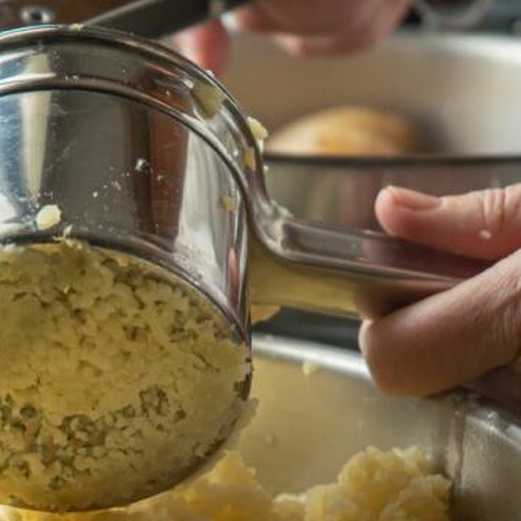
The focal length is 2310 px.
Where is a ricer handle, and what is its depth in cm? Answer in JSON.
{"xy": [343, 268], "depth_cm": 50.3}
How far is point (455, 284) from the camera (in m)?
0.51
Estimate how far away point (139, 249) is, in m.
0.45
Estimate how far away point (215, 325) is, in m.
0.46
